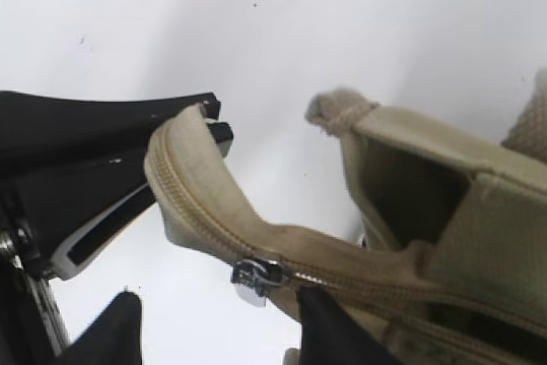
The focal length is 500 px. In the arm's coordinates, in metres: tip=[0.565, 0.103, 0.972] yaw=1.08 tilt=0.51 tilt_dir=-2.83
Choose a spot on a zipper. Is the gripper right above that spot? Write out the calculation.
Zipper: at (203, 218)
Spot straight below the gripper: (332, 241)
Offset right in the image ~ -0.004 m
Offset up in the image ~ 0.027 m
Image right, in the arm's axes = (cos(yaw), sin(yaw)) = (cos(1.08), sin(1.08)) = (0.471, 0.882)
Image up, in the arm's axes = (-sin(yaw), cos(yaw)) = (-0.882, 0.471)
Move = offset right * image right + offset up * image up = -0.004 * (0.471, 0.882) + 0.027 * (-0.882, 0.471) = (-0.026, 0.009) m
New position = tip + move = (0.565, 0.103) + (-0.026, 0.009) = (0.539, 0.112) m
Length of the move = sqrt((-0.026)**2 + 0.009**2) = 0.028 m
Lined up (within 0.02 m)? 0.028 >= 0.02, so no
